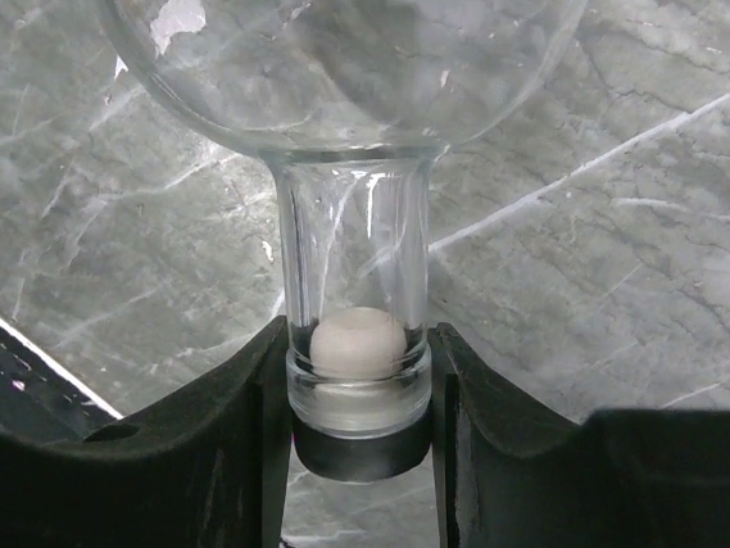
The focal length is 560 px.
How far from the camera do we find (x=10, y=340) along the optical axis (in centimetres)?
21.3

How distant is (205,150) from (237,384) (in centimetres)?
9.9

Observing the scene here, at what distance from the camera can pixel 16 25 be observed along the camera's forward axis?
0.175m

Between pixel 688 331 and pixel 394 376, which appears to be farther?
pixel 688 331

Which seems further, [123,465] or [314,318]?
[314,318]

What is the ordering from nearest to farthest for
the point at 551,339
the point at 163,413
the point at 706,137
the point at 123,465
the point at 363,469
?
the point at 123,465
the point at 163,413
the point at 363,469
the point at 706,137
the point at 551,339

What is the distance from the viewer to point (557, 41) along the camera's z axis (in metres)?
0.141

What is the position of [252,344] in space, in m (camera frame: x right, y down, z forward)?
(-0.025, 0.016, 0.124)

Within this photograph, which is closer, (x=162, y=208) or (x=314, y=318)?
(x=314, y=318)

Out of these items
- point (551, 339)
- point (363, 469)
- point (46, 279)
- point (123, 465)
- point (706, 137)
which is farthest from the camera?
point (46, 279)

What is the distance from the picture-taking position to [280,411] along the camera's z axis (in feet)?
0.378

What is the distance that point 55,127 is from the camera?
0.598ft

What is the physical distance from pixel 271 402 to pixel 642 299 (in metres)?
0.110

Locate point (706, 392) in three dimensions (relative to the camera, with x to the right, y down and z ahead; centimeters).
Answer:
(10.1, 3.5, 15.9)

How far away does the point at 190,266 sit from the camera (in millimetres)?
186

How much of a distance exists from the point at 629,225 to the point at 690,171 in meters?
0.021

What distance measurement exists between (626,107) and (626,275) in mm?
46

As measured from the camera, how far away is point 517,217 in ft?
0.515

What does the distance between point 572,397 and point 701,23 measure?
4.27 inches

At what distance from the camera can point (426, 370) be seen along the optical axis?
12.3 centimetres

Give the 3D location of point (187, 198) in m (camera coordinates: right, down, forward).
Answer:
(-0.056, -0.024, 0.179)

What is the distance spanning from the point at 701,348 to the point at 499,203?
72 mm

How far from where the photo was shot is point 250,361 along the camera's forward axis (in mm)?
111
